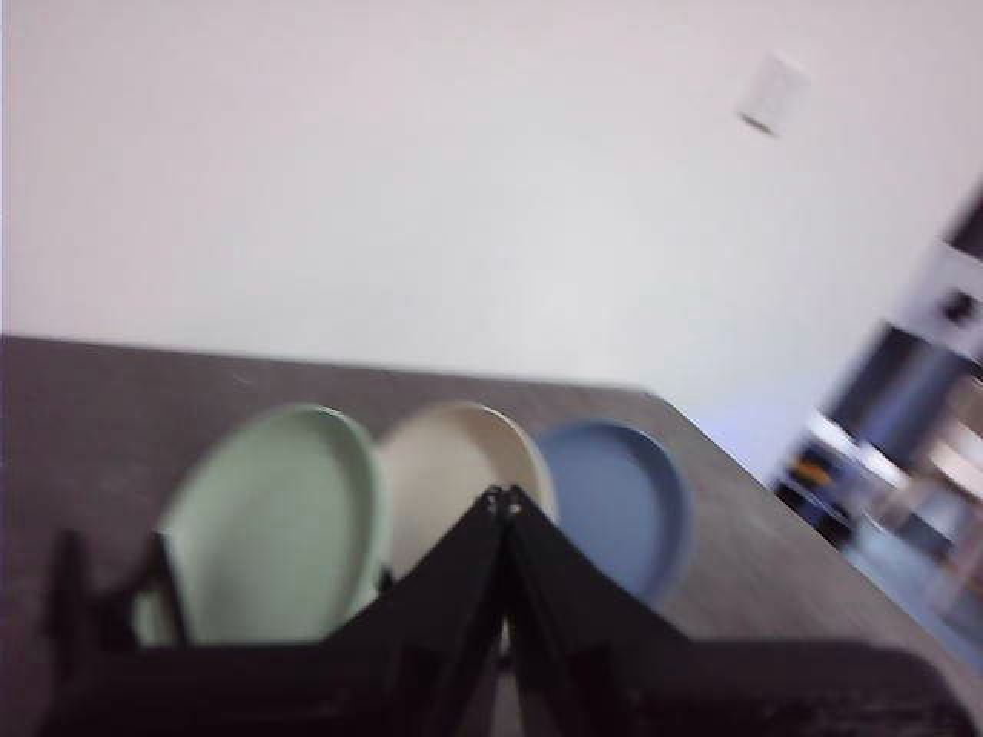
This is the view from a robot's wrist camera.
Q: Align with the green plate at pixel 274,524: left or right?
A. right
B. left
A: B
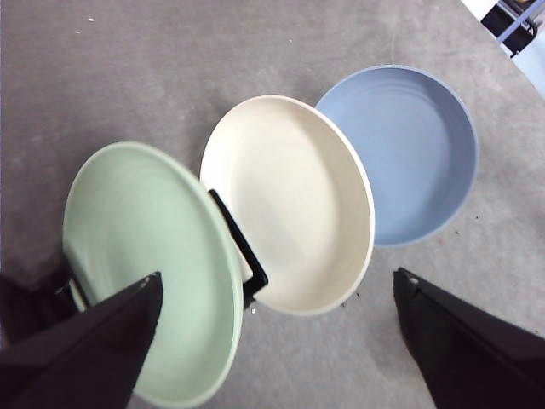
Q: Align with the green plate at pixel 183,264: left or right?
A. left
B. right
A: A
